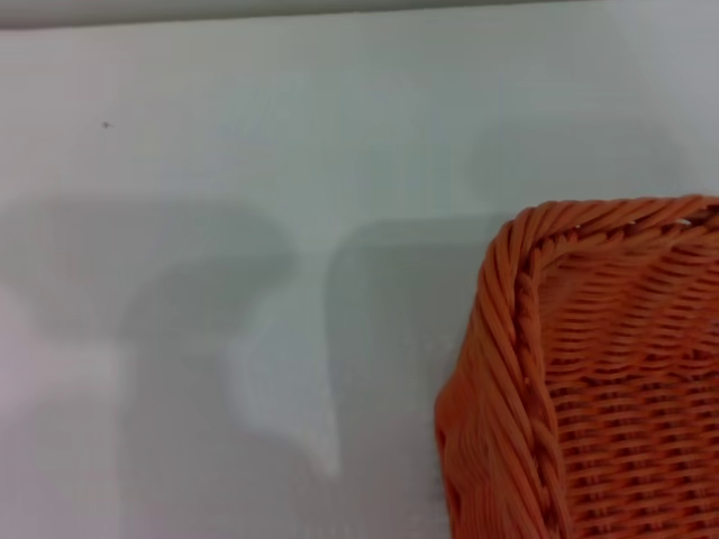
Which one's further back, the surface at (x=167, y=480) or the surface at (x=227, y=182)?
the surface at (x=227, y=182)
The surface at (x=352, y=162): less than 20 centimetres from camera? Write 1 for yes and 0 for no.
0
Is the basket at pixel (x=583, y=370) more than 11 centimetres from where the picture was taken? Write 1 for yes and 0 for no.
1
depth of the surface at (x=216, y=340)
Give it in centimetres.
approximately 25.1 centimetres
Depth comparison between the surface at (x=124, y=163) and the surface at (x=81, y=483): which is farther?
the surface at (x=124, y=163)
